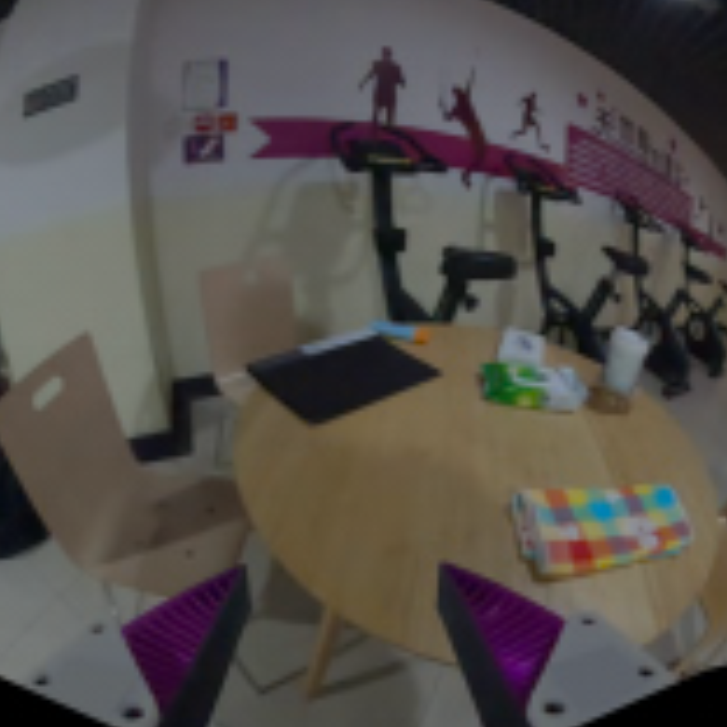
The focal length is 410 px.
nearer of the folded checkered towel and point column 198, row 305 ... The folded checkered towel.
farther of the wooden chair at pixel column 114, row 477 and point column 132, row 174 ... Point column 132, row 174.
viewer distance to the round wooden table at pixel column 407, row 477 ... 0.54 m.
